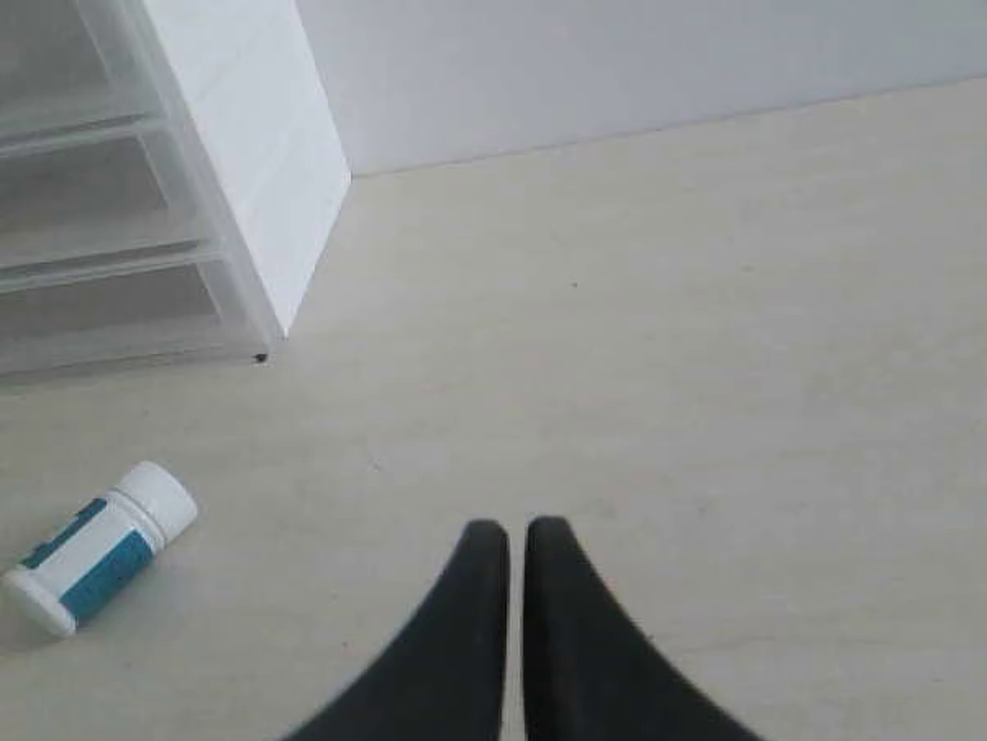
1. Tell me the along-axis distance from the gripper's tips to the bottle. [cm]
17.8 cm.
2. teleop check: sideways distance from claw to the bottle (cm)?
My estimate is 17.6 cm to the left.
